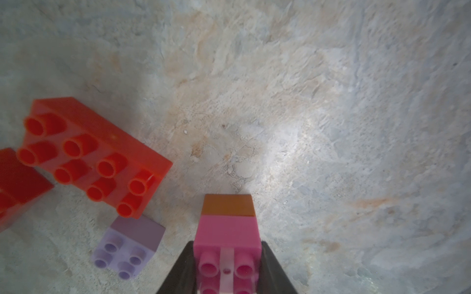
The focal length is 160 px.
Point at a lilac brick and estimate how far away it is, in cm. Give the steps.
Position in the image: (128, 245)
Edge pixels: (105, 232), (150, 258)
Apparent size = √((150 - 105)² + (258 - 232)²) = 52 px
Physical size ≈ 3.0 cm
Depth = focal length · physical size / apparent size = 160 · 3.0 / 52 = 9.2 cm
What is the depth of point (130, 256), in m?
0.10
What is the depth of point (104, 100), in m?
0.08
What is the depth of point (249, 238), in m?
0.07
